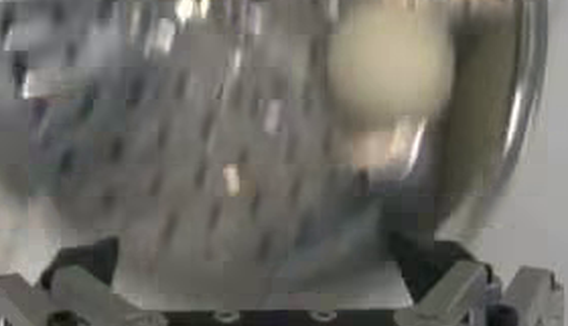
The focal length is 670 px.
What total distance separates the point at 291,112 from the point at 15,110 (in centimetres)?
14.5

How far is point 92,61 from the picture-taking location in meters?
0.315

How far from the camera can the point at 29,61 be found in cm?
30.0

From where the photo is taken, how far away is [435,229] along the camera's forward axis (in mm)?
348

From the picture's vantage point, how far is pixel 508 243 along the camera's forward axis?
603mm

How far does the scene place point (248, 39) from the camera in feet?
1.163

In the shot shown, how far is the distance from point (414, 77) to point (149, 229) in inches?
6.13

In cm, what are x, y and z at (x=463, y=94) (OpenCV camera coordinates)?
(9.9, -3.9, 38.0)

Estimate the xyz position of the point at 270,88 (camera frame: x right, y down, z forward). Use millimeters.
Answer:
(-8, -41, 361)

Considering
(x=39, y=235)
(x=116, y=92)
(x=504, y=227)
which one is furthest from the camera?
(x=504, y=227)

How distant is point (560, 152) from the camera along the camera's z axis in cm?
60.2

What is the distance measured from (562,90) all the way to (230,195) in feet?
1.336

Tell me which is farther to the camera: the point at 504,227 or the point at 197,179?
the point at 504,227

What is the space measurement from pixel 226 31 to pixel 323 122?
75mm

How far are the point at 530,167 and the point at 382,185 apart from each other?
28.9 centimetres

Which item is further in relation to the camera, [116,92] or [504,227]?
[504,227]

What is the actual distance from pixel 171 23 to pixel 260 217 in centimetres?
11.2

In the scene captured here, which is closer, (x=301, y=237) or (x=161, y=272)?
(x=161, y=272)

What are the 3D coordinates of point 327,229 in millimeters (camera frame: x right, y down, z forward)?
(23, 35, 371)

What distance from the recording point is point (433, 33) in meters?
0.356

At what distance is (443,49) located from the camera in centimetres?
35.8

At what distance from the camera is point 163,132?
33.4cm

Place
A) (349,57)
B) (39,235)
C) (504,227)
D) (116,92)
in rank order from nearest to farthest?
1. (39,235)
2. (116,92)
3. (349,57)
4. (504,227)
